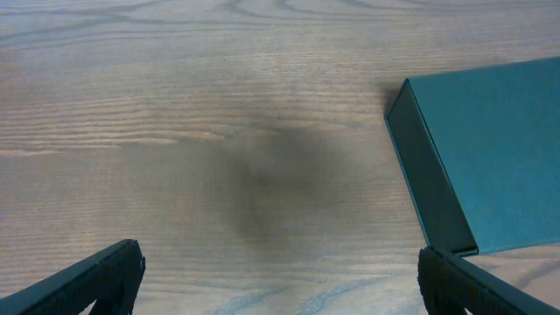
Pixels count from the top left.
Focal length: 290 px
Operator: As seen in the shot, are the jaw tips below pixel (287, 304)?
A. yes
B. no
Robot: B
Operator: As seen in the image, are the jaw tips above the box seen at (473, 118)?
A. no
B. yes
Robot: A
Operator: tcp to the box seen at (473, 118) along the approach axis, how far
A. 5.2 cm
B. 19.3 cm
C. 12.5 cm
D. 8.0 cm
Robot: B
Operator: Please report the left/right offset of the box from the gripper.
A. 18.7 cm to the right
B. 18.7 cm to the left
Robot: A
